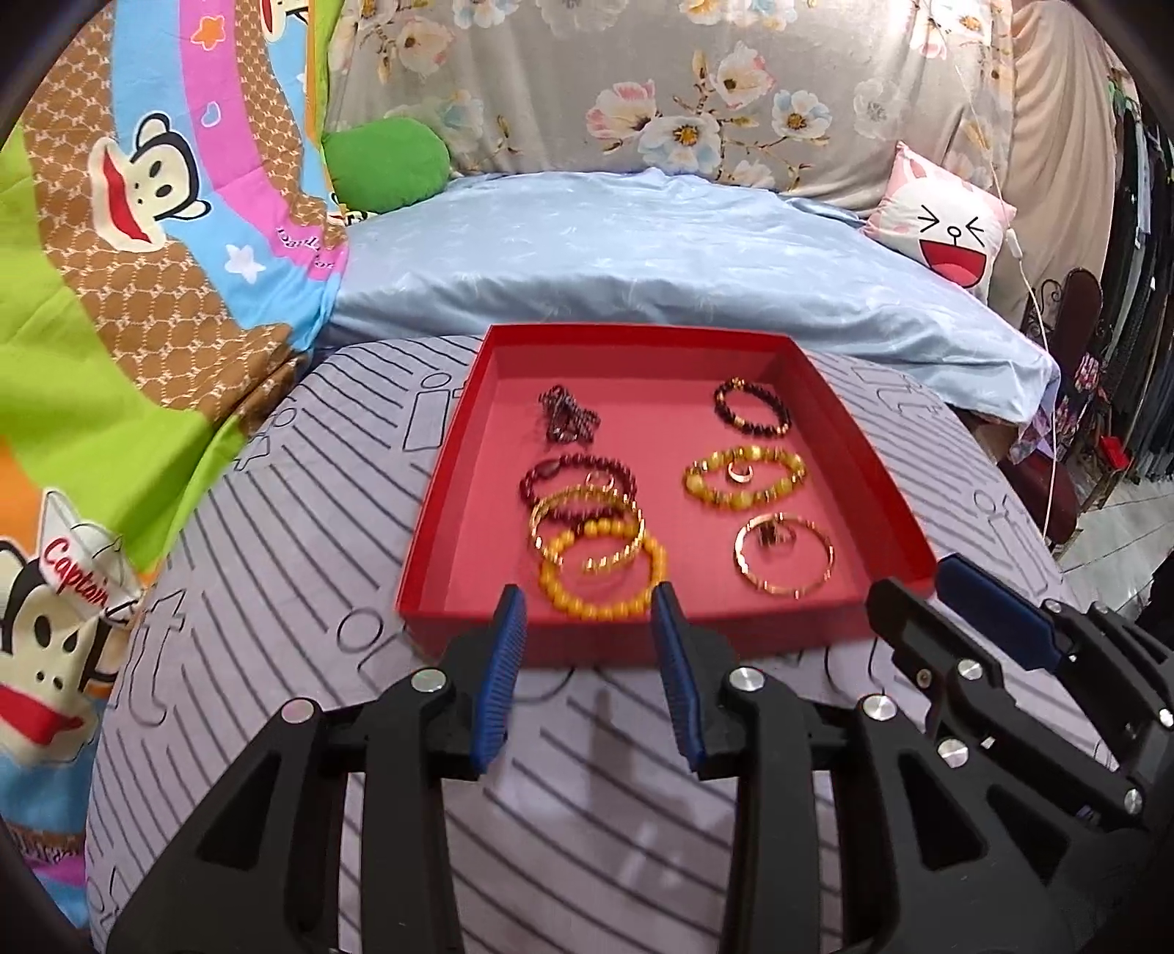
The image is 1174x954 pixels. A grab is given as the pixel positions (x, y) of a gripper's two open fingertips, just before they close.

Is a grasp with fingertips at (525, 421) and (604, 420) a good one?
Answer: Yes

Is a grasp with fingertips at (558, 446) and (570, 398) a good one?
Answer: No

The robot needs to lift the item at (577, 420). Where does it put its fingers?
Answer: [[515, 414], [618, 424]]

